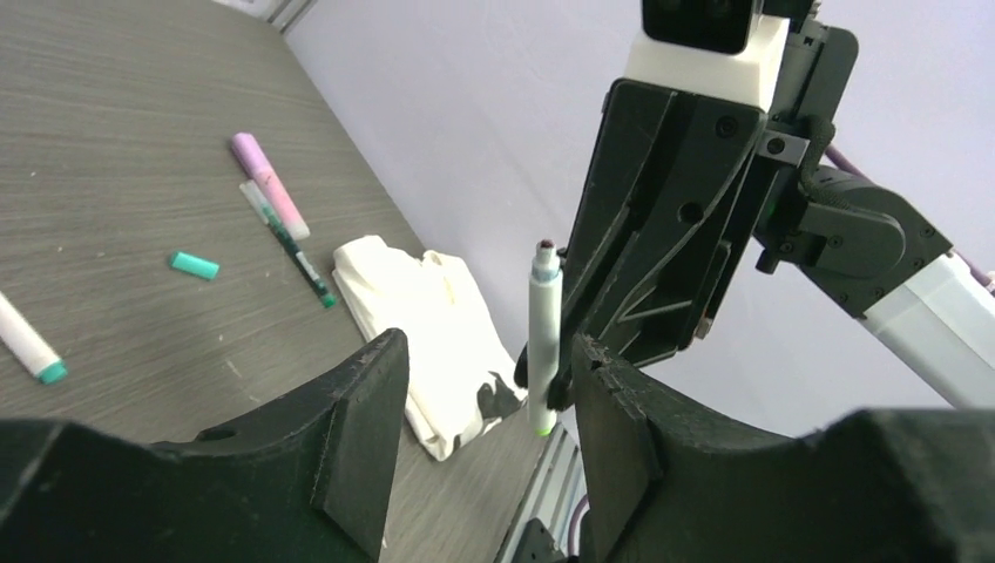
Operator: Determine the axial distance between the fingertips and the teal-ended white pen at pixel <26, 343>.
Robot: ~0.062 metres
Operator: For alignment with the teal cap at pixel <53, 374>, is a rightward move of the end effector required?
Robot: No
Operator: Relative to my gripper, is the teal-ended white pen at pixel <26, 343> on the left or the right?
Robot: Left
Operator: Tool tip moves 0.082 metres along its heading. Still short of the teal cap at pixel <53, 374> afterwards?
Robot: No
